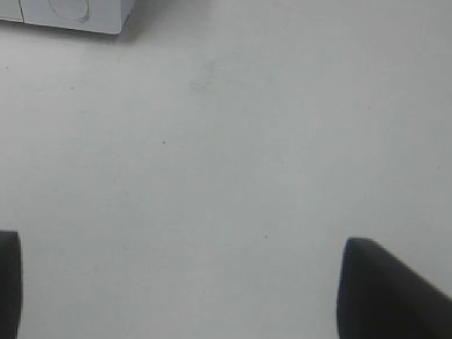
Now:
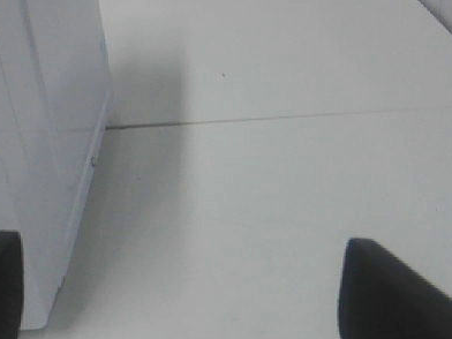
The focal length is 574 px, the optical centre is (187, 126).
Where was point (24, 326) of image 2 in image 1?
[106, 31]
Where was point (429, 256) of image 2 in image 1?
[373, 42]
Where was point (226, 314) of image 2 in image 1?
[232, 50]
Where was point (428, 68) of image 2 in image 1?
out of view
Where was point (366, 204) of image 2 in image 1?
[343, 6]
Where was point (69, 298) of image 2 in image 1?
[132, 25]
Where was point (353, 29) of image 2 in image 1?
out of view
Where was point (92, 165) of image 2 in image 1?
out of view
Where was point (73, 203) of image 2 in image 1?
out of view
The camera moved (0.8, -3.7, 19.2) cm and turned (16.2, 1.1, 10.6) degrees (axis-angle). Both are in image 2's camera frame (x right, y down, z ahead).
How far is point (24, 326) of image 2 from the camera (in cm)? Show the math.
Same point in image 1: (106, 31)
Lens distortion: small
With the camera's turn undone = (106, 31) rotated by (-16.2, -1.1, -10.6) degrees = (94, 211)
Disparity in y = 211 − 326 = -115 px
Pixels from centre = 211 − 126 = 85 px
Depth = (focal length × move down − pixels from centre × move ahead) / disparity = (574 × (-3.7) − 85 × 19.2) / (-115) = (-2123.8 − 1632) / (-115) = -3755.8 / (-115) = 32.7 cm
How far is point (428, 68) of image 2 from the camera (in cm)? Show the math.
Same point in image 1: out of view, so can't triangulate
Depth ≈ 60.7 cm
